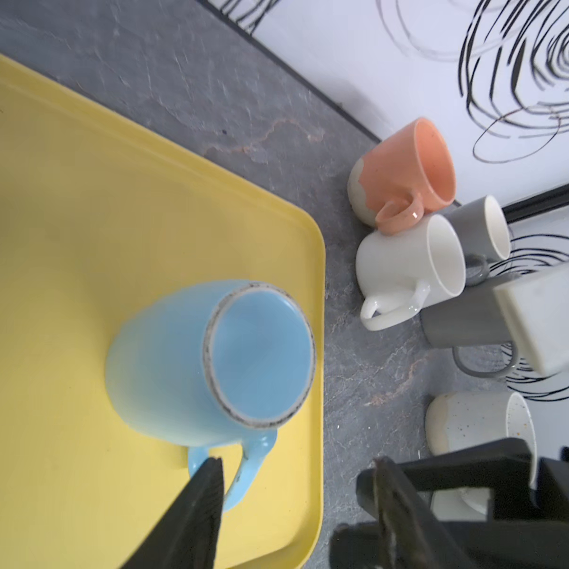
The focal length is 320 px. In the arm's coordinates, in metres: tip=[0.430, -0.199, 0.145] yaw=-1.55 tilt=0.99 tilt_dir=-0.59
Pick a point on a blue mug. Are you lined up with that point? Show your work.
Blue mug: at (199, 408)
Going straight down, the gripper lands at: (211, 450)
Gap right in the picture: about -0.012 m
Gap up in the picture: about 0.016 m
Picture right, in the arm's axes = (cos(yaw), sin(yaw)) = (cos(-1.55), sin(-1.55)) = (0.021, -1.000)
Picture up, in the arm's axes = (-sin(yaw), cos(yaw)) = (1.000, 0.021)
Move = gap right * picture right + gap up * picture up = -0.012 * (0.021, -1.000) + 0.016 * (1.000, 0.021) = (0.016, 0.012) m
New position = tip + move = (0.430, -0.199) + (0.016, 0.012) = (0.446, -0.187) m
Length of the move = sqrt(0.016^2 + 0.012^2) = 0.02000 m
Lined up (within 0.02 m)? 0.02000 >= 0.02, so no
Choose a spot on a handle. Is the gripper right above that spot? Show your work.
Handle: at (376, 323)
Going straight down, the gripper lands at: (211, 450)
Gap right in the picture: about 0.191 m
Gap up in the picture: about 0.080 m
Picture right, in the arm's axes = (cos(yaw), sin(yaw)) = (cos(-1.55), sin(-1.55)) = (0.021, -1.000)
Picture up, in the arm's axes = (-sin(yaw), cos(yaw)) = (1.000, 0.021)
Move = gap right * picture right + gap up * picture up = 0.191 * (0.021, -1.000) + 0.080 * (1.000, 0.021) = (0.084, -0.189) m
New position = tip + move = (0.430, -0.199) + (0.084, -0.189) = (0.514, -0.388) m
Length of the move = sqrt(0.084^2 + (-0.189)^2) = 0.207 m
Lined up (within 0.02 m)? 0.207 >= 0.02, so no
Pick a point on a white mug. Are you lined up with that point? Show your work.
White mug: at (411, 271)
Going straight down, the gripper lands at: (211, 450)
Gap right in the picture: about 0.205 m
Gap up in the picture: about 0.125 m
Picture right, in the arm's axes = (cos(yaw), sin(yaw)) = (cos(-1.55), sin(-1.55)) = (0.021, -1.000)
Picture up, in the arm's axes = (-sin(yaw), cos(yaw)) = (1.000, 0.021)
Move = gap right * picture right + gap up * picture up = 0.205 * (0.021, -1.000) + 0.125 * (1.000, 0.021) = (0.129, -0.202) m
New position = tip + move = (0.430, -0.199) + (0.129, -0.202) = (0.559, -0.401) m
Length of the move = sqrt(0.129^2 + (-0.202)^2) = 0.240 m
Lined up (within 0.02 m)? 0.240 >= 0.02, so no
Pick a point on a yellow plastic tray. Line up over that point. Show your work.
Yellow plastic tray: at (51, 218)
Going straight down, the gripper lands at: (211, 450)
Gap right in the picture: about -0.066 m
Gap up in the picture: about 0.109 m
Picture right, in the arm's axes = (cos(yaw), sin(yaw)) = (cos(-1.55), sin(-1.55)) = (0.021, -1.000)
Picture up, in the arm's axes = (-sin(yaw), cos(yaw)) = (1.000, 0.021)
Move = gap right * picture right + gap up * picture up = -0.066 * (0.021, -1.000) + 0.109 * (1.000, 0.021) = (0.108, 0.068) m
New position = tip + move = (0.430, -0.199) + (0.108, 0.068) = (0.538, -0.131) m
Length of the move = sqrt(0.108^2 + 0.068^2) = 0.128 m
Lined up before the move (within 0.02 m)? 0.128 >= 0.02, so no
